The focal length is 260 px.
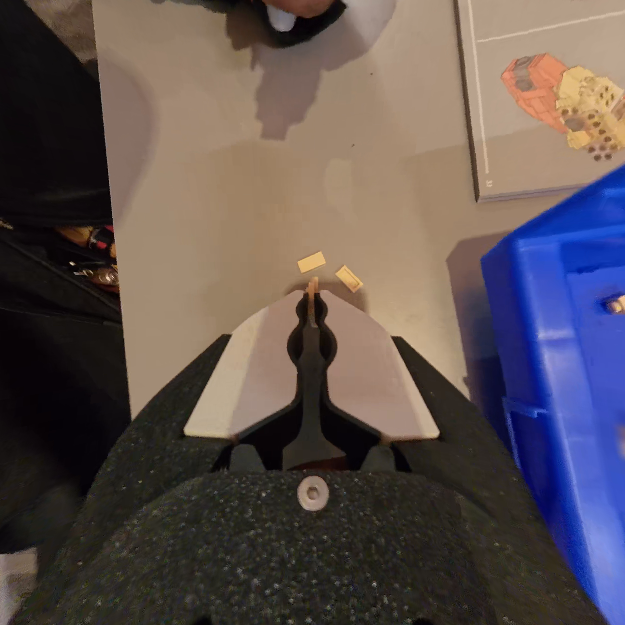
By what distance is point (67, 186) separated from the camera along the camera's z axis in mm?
188

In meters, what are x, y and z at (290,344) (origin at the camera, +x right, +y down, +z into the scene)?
(-0.008, 0.011, 0.094)

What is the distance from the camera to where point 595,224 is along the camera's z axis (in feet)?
0.28

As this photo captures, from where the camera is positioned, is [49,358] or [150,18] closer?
[49,358]

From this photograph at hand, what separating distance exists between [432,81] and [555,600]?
223 millimetres

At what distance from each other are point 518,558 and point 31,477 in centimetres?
25.7

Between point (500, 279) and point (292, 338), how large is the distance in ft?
0.28

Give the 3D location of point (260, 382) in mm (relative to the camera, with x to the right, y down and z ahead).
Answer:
(-15, 21, 77)

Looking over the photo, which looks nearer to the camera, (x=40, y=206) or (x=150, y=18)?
(x=40, y=206)

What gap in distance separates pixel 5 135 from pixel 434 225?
0.875ft

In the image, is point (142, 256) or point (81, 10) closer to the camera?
point (142, 256)

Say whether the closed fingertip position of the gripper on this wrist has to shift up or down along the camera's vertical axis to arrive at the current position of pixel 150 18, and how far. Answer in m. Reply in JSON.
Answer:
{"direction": "up", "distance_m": 0.219}

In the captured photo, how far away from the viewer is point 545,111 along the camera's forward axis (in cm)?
14.3

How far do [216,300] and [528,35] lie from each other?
0.24m

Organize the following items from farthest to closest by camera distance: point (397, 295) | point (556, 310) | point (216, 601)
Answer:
1. point (397, 295)
2. point (556, 310)
3. point (216, 601)

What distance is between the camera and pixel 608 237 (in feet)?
0.30

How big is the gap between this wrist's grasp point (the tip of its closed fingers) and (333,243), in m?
0.04

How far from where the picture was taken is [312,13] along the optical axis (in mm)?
150

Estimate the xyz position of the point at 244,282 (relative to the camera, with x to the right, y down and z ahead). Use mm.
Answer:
(-43, -20, 169)

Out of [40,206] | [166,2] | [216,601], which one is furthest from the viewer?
[166,2]

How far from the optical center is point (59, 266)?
0.18 metres

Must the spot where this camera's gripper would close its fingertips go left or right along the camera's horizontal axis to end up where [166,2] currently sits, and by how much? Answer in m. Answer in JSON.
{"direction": "left", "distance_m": 0.113}

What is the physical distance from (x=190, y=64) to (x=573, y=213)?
25.4cm

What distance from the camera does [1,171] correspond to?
0.16 meters

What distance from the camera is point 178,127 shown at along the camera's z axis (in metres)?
0.19

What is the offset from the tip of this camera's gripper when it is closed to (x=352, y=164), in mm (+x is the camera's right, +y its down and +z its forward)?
(25, -83, 20)

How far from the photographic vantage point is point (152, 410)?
0.224 ft
